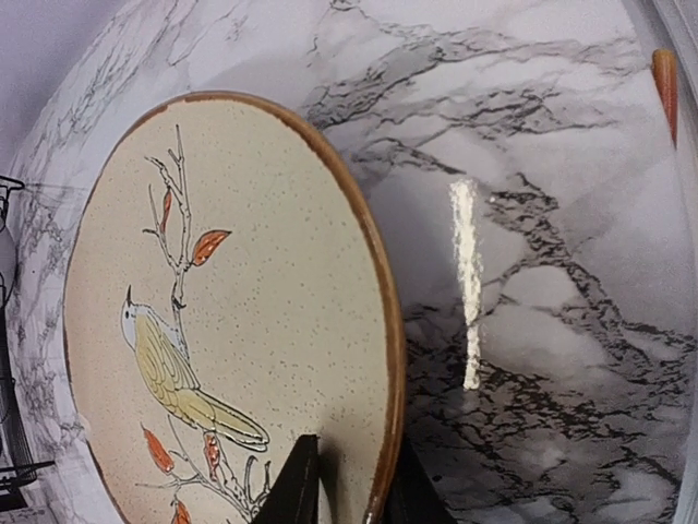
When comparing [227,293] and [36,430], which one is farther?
[36,430]

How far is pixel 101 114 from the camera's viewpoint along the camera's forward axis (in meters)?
0.23

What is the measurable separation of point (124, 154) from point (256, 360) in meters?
0.12

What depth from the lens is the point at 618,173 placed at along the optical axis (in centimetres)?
7.1

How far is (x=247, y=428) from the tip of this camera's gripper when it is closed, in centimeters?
3.8

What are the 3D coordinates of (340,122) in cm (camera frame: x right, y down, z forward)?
(0.0, -4.3, 11.4)

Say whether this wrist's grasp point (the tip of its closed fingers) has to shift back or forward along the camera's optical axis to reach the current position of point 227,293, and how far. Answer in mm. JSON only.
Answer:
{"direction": "forward", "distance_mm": 26}

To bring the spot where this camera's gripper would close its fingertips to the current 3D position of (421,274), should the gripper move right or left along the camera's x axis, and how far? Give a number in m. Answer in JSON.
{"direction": "right", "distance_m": 0.019}

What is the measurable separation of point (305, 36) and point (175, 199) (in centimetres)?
8.1

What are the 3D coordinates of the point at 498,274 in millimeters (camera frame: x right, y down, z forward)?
(39, 4, 86)

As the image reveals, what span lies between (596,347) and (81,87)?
427 mm

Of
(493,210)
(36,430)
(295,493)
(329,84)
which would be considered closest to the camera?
(295,493)

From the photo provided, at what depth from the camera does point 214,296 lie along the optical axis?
0.12m

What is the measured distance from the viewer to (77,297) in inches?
7.12

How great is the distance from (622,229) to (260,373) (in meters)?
0.11

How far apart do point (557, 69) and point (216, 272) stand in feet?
0.40

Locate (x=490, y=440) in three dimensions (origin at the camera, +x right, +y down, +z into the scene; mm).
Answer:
(38, 46, 83)

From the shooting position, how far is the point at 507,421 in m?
0.08

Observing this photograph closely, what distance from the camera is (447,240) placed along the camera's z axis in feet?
0.31

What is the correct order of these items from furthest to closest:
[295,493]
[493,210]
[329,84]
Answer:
1. [329,84]
2. [493,210]
3. [295,493]

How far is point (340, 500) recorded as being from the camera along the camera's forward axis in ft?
0.28

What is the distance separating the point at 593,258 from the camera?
0.243 ft

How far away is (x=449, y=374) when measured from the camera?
0.298 ft

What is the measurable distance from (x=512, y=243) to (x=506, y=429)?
0.05 metres

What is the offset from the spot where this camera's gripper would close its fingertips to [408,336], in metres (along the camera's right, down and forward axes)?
(0.016, -0.031, 0.004)

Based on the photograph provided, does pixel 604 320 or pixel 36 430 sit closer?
pixel 604 320

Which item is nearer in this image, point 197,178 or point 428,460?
point 428,460
